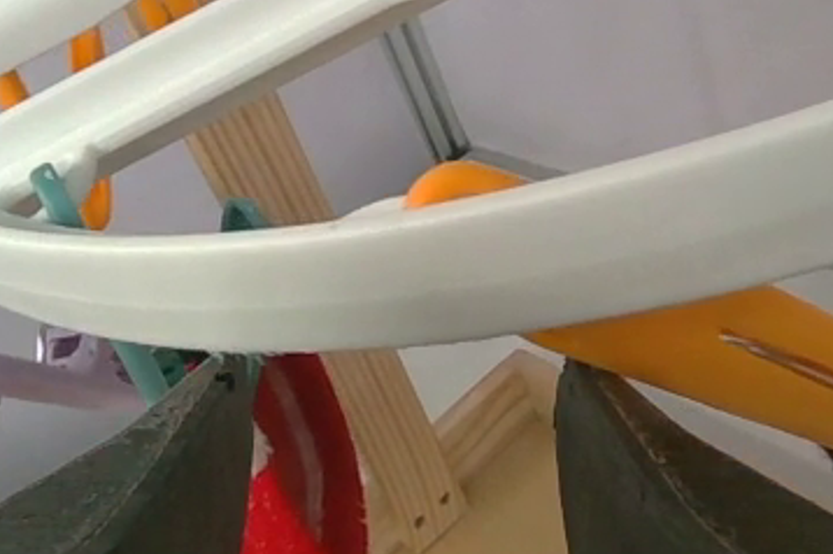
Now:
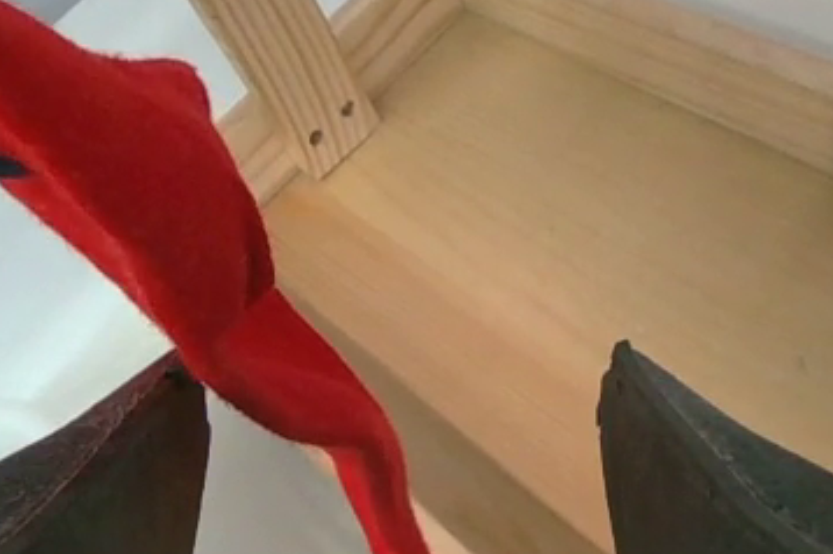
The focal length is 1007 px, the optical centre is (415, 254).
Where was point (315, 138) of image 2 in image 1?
[419, 521]
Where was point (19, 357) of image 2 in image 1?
out of view
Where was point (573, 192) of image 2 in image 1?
out of view
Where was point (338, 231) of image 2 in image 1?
out of view
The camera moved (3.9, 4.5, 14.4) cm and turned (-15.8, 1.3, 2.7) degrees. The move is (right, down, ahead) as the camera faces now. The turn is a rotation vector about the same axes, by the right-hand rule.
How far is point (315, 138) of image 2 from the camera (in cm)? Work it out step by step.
Same point in image 1: (419, 521)
Lens distortion: small
Corrected for the turn = (419, 521) rotated by (15.8, -1.3, -2.7) degrees = (402, 237)
Parallax in y = 237 − 138 = 99 px
Pixels from centre = 237 − 254 = -17 px
Depth = (focal length × move down − pixels from centre × move ahead) ÷ parallax = (1007 × 4.5 − (-17) × 14.4) ÷ 99 = (4531.5 − (-244.8)) ÷ 99 = 4776.3 ÷ 99 = 48.2 cm
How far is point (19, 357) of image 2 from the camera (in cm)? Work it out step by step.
Same point in image 1: out of view, so can't triangulate
Depth by eye ≈ 52.2 cm
